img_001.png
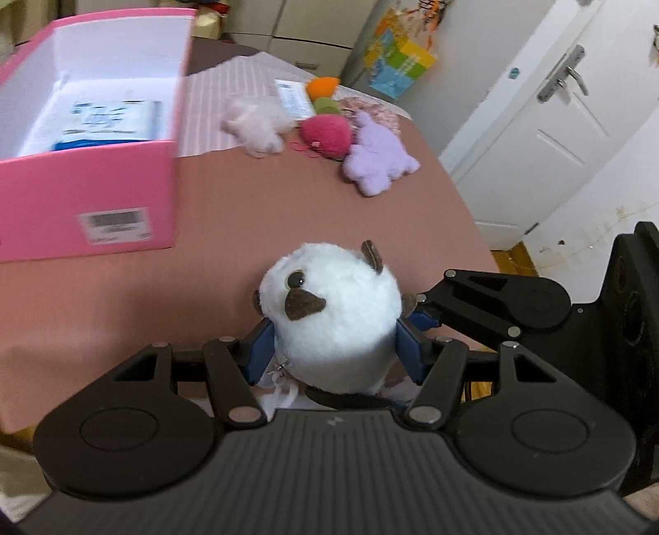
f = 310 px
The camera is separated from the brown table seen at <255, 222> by 0.268 m.
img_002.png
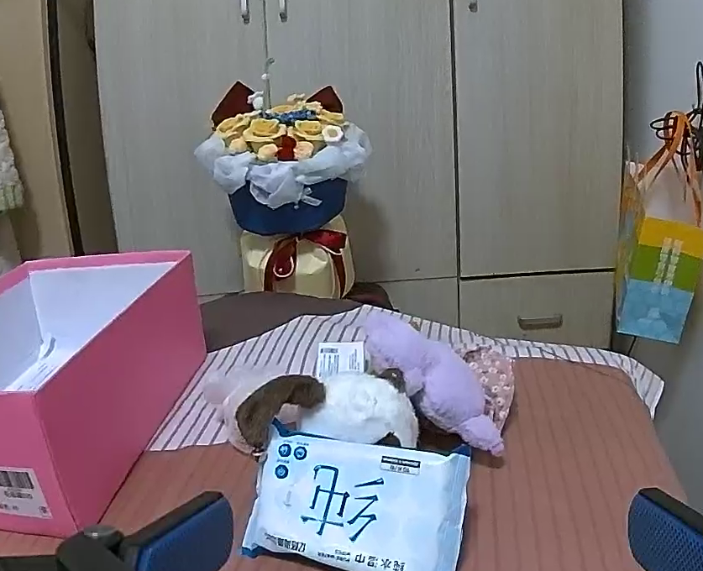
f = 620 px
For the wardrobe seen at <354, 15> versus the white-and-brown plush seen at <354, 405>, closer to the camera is the white-and-brown plush.
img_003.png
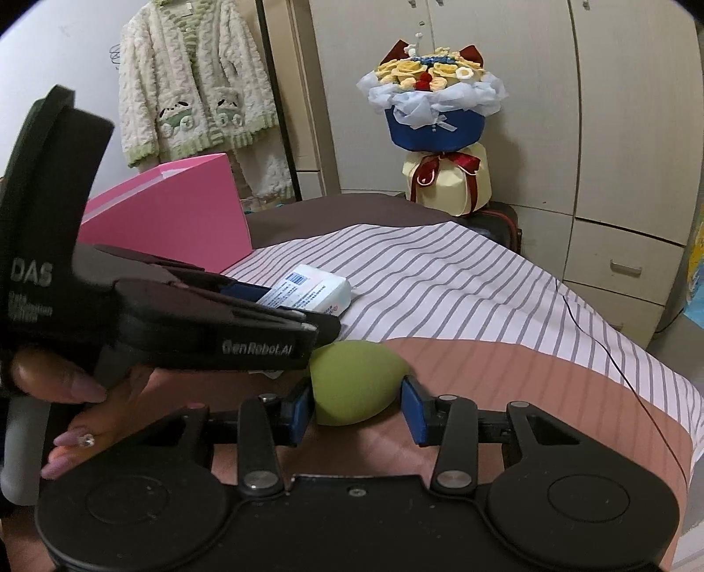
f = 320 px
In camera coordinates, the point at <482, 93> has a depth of 0.444 m.
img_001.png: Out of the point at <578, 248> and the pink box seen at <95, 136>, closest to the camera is the pink box seen at <95, 136>.
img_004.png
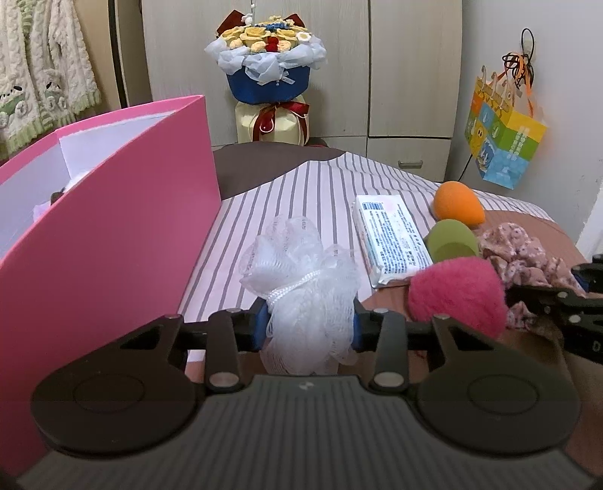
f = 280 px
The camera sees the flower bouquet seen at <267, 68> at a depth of 0.500 m.
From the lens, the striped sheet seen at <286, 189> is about 0.283 m away.
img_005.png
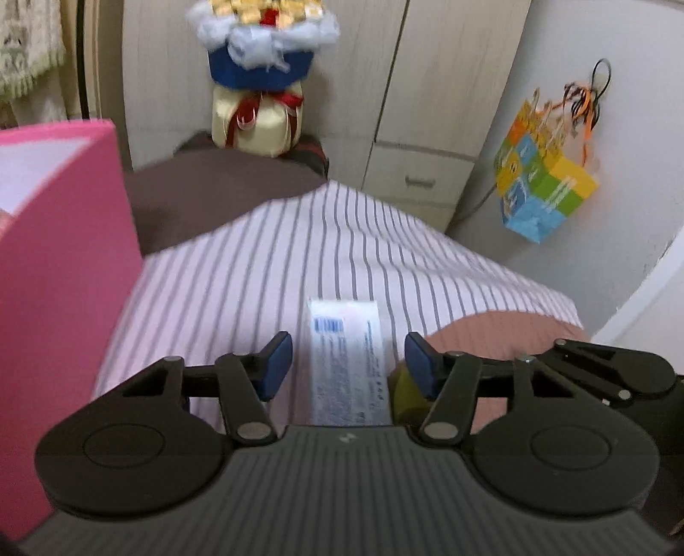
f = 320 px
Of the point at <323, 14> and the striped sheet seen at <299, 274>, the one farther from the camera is the point at <323, 14>.
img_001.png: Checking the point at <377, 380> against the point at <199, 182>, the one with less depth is the point at <377, 380>.
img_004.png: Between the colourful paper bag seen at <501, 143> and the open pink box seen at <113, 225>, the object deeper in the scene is the colourful paper bag.
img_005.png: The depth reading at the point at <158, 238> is 0.222 m.
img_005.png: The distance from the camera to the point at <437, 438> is 0.057 m.
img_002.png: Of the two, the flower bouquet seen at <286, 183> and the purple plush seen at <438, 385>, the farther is the flower bouquet.
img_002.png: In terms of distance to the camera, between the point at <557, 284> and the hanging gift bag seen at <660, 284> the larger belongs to the point at <557, 284>.
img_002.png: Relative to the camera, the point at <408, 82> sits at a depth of 1.155 m.
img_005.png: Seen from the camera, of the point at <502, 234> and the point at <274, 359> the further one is the point at <502, 234>.
